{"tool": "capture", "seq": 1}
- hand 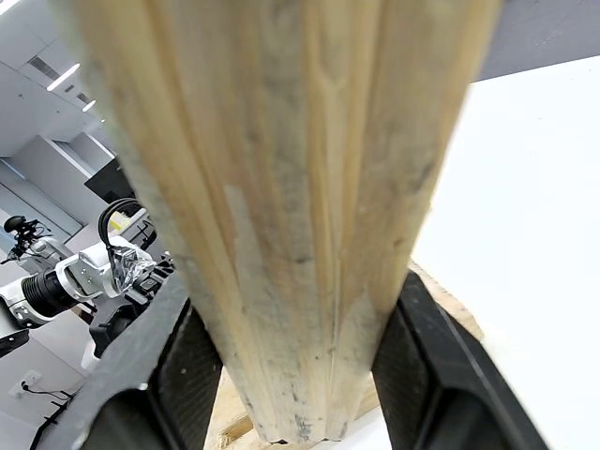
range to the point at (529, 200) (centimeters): 24.1
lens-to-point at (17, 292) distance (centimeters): 36.5
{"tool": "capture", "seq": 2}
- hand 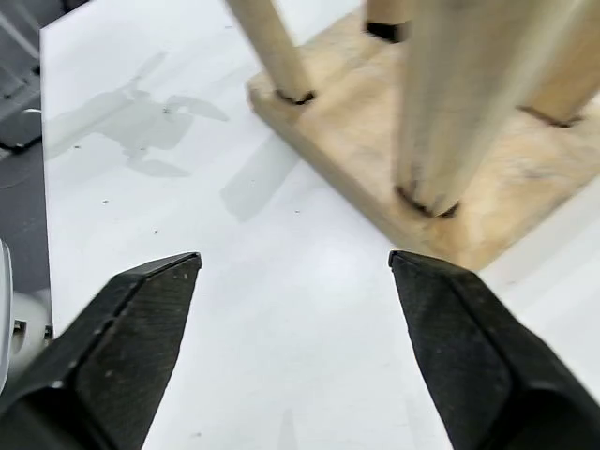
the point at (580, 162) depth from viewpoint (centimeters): 15.7
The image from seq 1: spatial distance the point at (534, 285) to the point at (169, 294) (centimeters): 23.0
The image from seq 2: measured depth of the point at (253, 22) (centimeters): 16.9
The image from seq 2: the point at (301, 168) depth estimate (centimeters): 22.8
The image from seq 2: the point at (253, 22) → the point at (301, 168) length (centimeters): 9.6
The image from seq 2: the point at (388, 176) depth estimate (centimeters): 17.9
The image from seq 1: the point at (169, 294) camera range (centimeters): 6.8
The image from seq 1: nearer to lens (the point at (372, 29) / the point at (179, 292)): point at (372, 29)
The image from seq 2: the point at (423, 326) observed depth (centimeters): 7.7
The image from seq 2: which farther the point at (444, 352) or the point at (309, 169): point at (309, 169)
